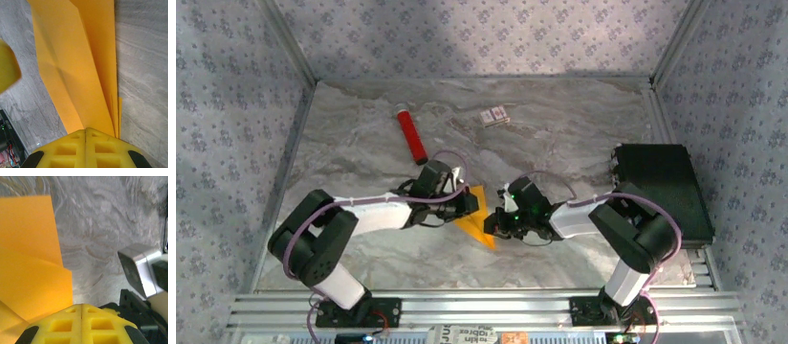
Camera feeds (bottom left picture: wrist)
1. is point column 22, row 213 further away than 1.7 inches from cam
Yes
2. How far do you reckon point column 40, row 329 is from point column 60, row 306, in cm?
6.7 centimeters
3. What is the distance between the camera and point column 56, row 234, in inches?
4.7 inches
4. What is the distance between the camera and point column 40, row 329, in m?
0.060 meters
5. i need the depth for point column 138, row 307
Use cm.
14.3 centimeters
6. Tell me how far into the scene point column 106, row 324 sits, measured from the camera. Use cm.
7.1 centimeters
